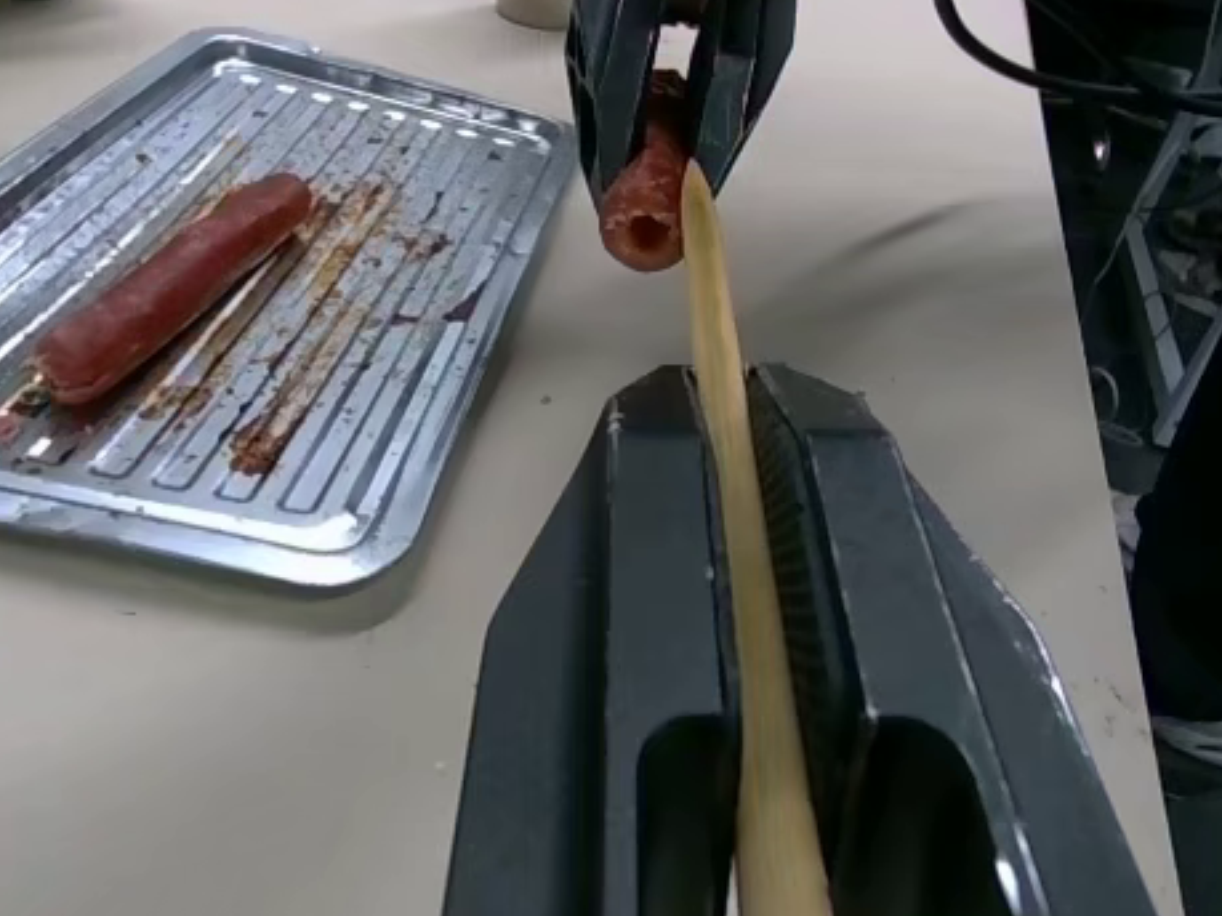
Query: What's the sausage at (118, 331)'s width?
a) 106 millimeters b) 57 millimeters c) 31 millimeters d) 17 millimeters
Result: d)
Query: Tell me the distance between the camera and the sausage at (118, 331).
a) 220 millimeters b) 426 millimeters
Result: a)
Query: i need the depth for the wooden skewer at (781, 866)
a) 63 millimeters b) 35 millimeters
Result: a)
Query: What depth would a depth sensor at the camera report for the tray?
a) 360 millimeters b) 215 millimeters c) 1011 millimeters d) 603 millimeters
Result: b)
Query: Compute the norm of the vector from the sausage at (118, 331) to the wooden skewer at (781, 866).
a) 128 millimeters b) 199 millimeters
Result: b)
